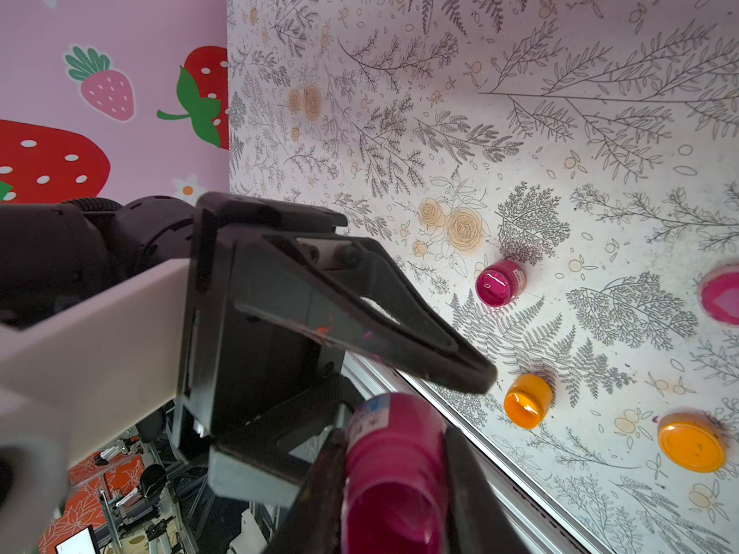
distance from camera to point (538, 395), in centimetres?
I'd estimate 25.2 cm.
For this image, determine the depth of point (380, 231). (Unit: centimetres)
37.3 cm, roughly.
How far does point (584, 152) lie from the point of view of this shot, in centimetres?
The depth is 20.9 cm.
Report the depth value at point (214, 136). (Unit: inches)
I'd estimate 25.4 in.
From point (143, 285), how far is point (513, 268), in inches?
Around 9.6 in.
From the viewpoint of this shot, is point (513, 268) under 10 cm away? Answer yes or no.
no
